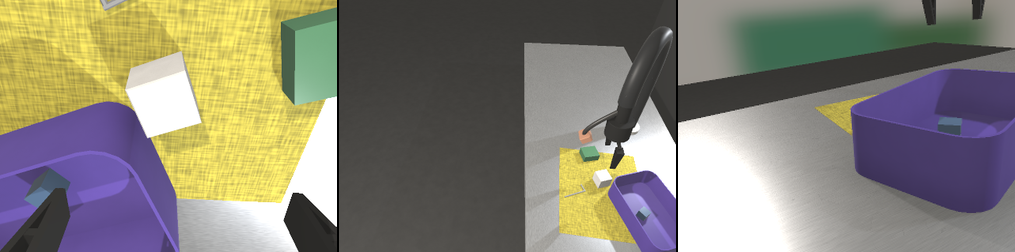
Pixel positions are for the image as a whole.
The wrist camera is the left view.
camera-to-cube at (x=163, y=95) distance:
20.7 centimetres.
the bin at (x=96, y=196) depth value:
32.5 centimetres.
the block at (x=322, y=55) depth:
21.1 centimetres.
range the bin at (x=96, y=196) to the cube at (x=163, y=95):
17.8 centimetres.
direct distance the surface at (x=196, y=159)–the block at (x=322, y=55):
15.2 centimetres.
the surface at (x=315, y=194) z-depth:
33.4 centimetres.
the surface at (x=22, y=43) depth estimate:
23.0 centimetres.
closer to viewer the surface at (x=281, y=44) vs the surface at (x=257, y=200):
The surface at (x=281, y=44).
